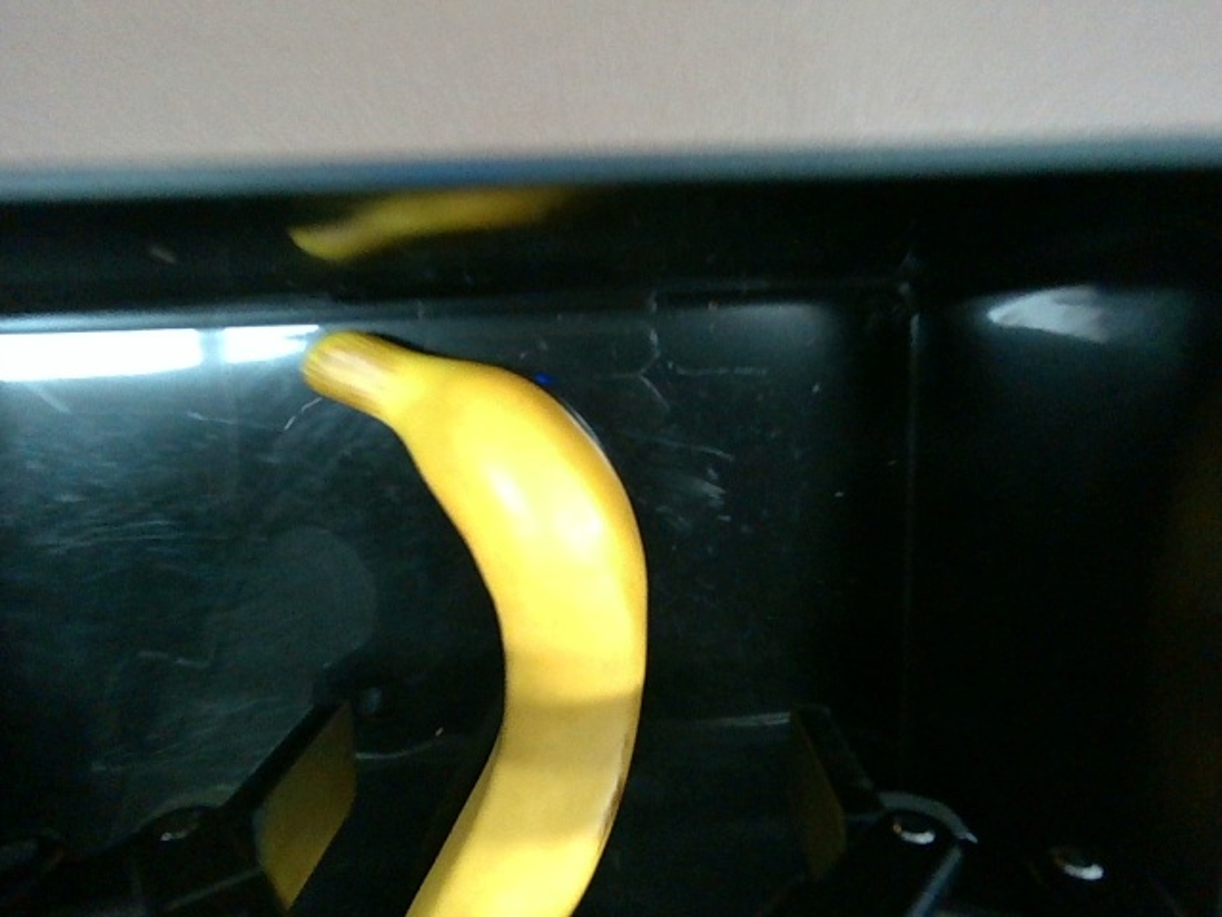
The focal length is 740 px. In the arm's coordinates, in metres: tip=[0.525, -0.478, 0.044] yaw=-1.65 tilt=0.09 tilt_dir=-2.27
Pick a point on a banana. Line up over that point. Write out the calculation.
Banana: at (516, 472)
Going straight down, the gripper lands at: (570, 745)
Gap right in the picture ~ -0.010 m
Gap up in the picture ~ 0.060 m
Picture right, in the arm's axes = (cos(yaw), sin(yaw)) = (cos(-1.65), sin(-1.65)) = (-0.079, -0.997)
Picture up, in the arm's axes = (-sin(yaw), cos(yaw)) = (0.997, -0.079)
Move = gap right * picture right + gap up * picture up = -0.010 * (-0.079, -0.997) + 0.060 * (0.997, -0.079) = (0.061, 0.005) m
Goal = tip + move = (0.525, -0.478) + (0.061, 0.005) = (0.586, -0.473) m
Length of the move = sqrt(0.061**2 + 0.005**2) = 0.061 m
Lined up already (within 0.02 m)? 0.061 >= 0.02, so no
